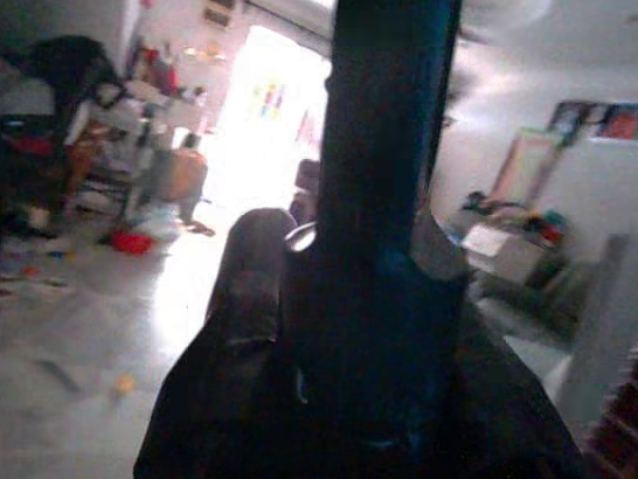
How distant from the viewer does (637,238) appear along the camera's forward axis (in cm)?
86.8

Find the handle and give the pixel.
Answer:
(388,111)

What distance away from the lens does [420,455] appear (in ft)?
0.196

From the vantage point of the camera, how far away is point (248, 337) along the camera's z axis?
6.3cm

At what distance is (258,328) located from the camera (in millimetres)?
64

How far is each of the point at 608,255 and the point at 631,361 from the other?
32.7cm

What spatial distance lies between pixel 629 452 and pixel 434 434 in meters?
0.660

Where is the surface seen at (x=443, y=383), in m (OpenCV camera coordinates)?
(0.016, 0.018, 0.060)

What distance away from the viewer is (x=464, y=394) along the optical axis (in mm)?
60

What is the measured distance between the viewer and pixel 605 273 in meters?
0.886

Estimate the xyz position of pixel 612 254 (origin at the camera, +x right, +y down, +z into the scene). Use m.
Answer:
(0.532, 0.027, 0.880)

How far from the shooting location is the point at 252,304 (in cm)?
6.7

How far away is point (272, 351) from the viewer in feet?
0.205

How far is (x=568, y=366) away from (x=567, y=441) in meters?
0.962
